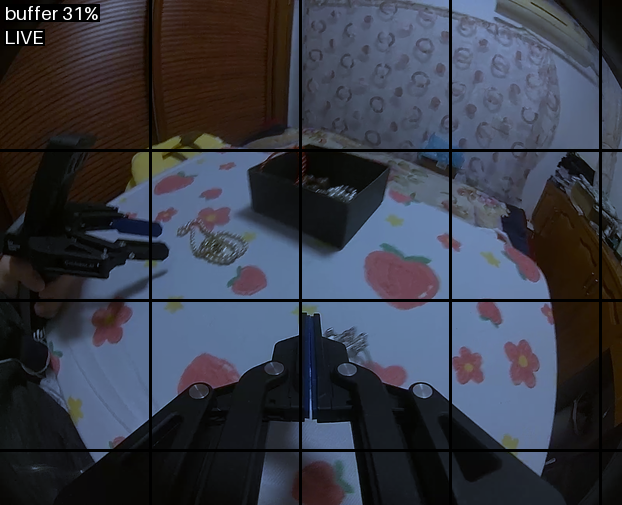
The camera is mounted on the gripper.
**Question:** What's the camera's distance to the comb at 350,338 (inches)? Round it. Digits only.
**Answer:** 7

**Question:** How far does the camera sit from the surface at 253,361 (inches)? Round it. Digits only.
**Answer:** 6

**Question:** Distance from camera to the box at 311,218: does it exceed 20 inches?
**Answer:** Nope

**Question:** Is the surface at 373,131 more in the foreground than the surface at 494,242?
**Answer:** Nope

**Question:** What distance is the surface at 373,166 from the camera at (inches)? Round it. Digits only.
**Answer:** 11

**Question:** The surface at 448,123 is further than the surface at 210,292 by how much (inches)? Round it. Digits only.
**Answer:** 50

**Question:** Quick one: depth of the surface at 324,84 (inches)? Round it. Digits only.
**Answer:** 69

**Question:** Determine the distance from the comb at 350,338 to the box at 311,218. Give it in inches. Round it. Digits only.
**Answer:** 5

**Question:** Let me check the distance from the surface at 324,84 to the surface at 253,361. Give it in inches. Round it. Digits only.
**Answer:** 92

